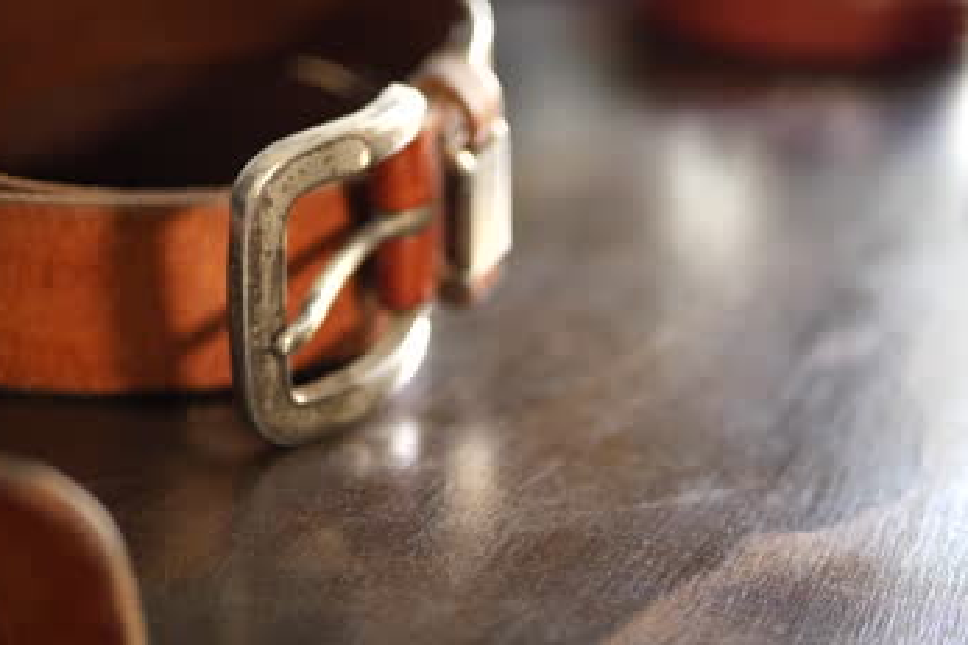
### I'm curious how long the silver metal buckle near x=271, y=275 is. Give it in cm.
Approximately 6.0 centimeters

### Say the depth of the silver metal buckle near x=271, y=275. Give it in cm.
Approximately 41.9 centimeters

